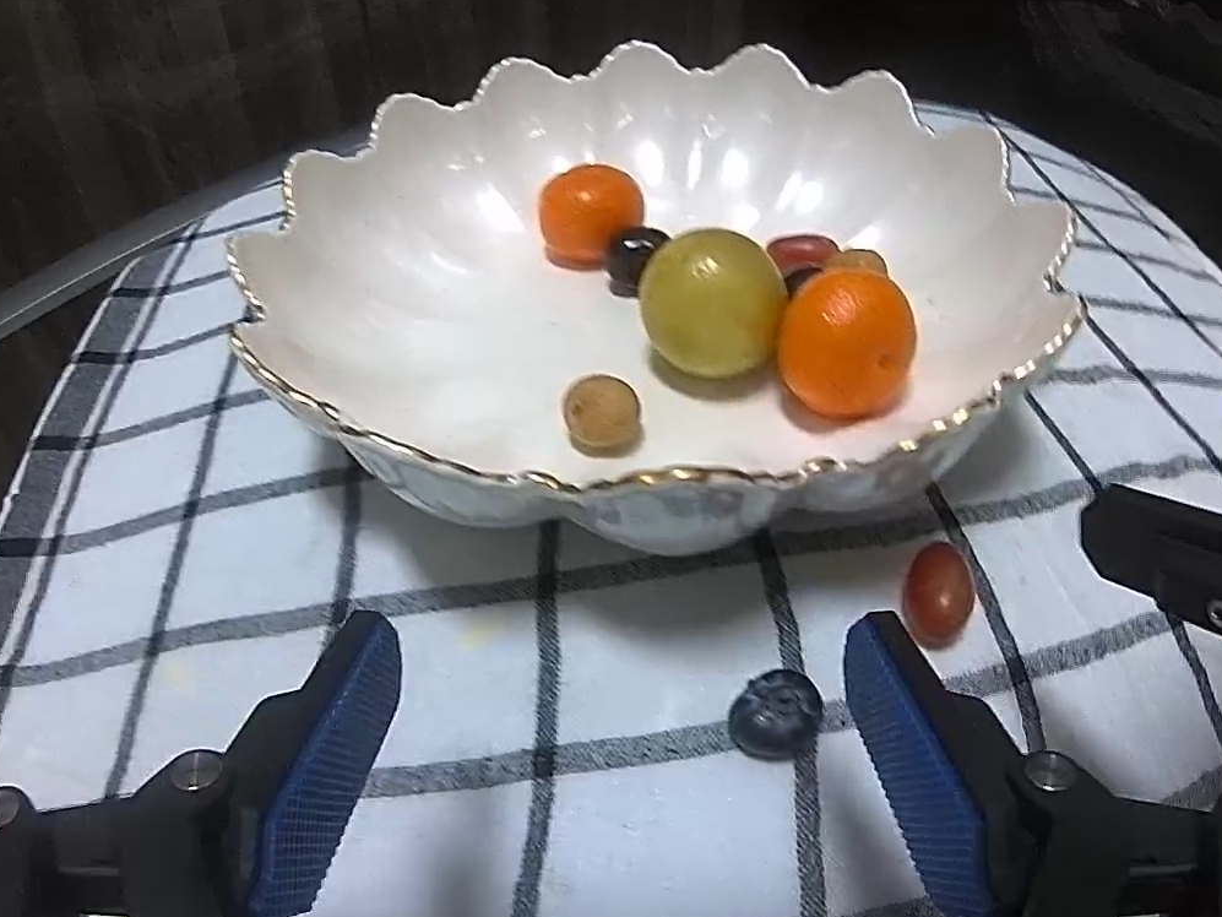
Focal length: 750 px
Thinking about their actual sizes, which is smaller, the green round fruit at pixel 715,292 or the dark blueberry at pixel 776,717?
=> the dark blueberry
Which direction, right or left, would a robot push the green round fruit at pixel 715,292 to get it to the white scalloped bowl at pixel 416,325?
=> left
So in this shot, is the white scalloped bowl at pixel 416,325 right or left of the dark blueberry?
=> left
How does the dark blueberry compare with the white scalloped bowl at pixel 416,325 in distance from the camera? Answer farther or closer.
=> closer
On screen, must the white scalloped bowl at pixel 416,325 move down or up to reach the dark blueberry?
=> down
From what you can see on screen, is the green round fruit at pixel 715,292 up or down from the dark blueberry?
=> up
